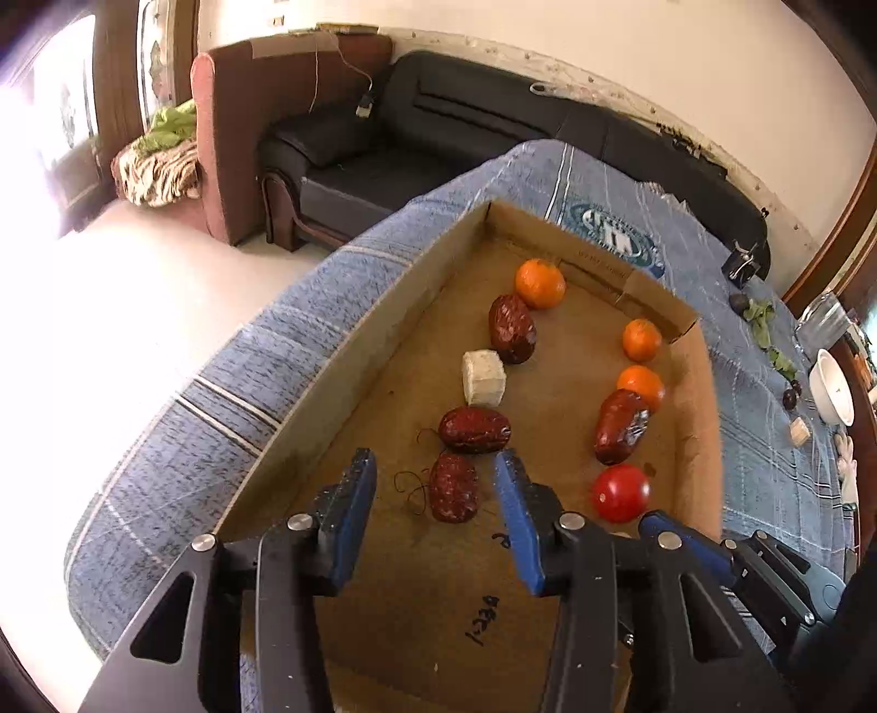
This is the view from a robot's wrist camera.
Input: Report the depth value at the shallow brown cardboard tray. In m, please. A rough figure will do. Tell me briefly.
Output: That's 0.14m.
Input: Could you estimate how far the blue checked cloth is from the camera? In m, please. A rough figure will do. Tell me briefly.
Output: Estimated at 0.13m.
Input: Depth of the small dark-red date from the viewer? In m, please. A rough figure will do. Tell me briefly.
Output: I'd say 0.13m.
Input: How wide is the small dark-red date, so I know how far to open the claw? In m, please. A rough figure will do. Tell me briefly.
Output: 0.02m, roughly.
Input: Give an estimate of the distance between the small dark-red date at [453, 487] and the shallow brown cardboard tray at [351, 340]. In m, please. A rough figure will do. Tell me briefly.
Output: approx 0.07m
